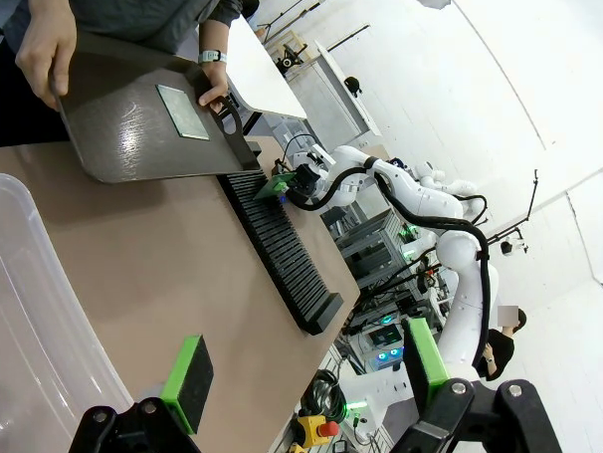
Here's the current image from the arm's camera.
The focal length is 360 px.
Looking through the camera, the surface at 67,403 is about 308 mm away.
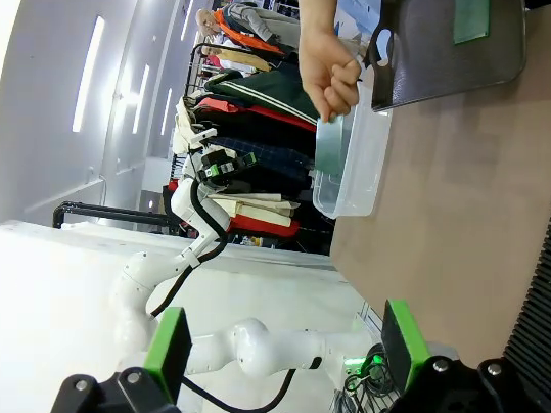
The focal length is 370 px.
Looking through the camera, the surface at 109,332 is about 1960 mm away.
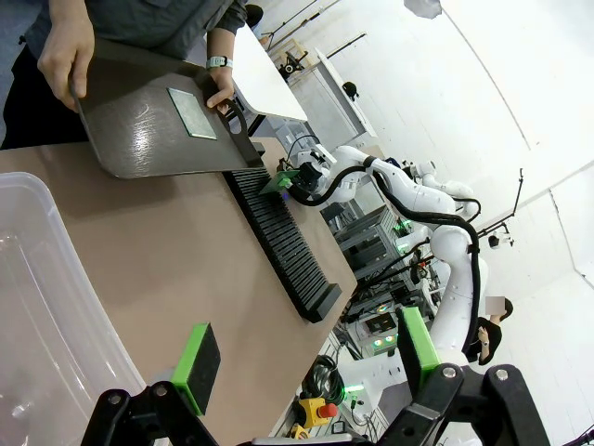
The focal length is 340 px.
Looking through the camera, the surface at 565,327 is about 2857 mm away.
